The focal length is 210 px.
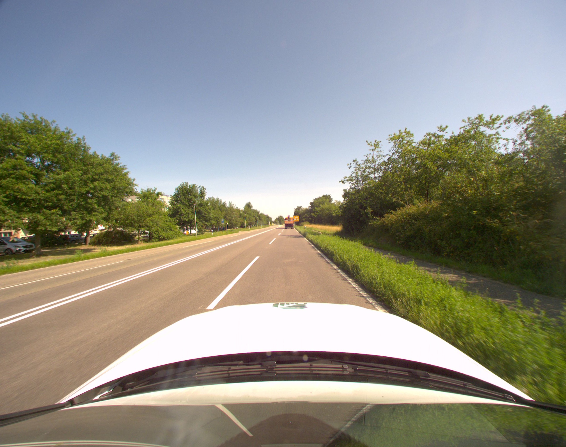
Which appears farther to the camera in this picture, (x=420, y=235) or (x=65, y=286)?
(x=420, y=235)

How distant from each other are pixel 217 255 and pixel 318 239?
7102 millimetres

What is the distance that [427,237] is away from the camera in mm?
9768

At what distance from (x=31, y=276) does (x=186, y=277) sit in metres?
6.22

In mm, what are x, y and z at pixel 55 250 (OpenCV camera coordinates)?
(-27279, 3300, 24945)

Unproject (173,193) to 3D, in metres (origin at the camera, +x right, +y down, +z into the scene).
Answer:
(-22.44, -5.61, 41.96)

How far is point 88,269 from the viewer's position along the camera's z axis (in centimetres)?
816

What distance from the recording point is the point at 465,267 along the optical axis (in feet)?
22.0

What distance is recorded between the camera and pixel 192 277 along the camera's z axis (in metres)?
6.08

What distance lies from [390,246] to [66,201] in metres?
23.2

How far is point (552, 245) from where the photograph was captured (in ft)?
16.9

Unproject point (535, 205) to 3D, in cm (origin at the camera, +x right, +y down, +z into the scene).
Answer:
(852, -58, 726)

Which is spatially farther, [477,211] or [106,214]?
[106,214]

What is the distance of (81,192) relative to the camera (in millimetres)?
16555

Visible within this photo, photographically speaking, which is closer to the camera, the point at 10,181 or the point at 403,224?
the point at 403,224

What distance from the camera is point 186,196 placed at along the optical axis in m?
41.2

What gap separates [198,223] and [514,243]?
42920 millimetres

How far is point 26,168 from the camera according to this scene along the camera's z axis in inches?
562

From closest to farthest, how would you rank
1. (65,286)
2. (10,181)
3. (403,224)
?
(65,286) < (403,224) < (10,181)

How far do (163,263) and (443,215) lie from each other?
12247mm

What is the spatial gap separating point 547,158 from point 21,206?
28.7 metres

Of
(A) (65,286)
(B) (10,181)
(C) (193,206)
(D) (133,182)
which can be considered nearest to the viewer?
(A) (65,286)

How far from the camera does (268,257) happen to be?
9568 millimetres
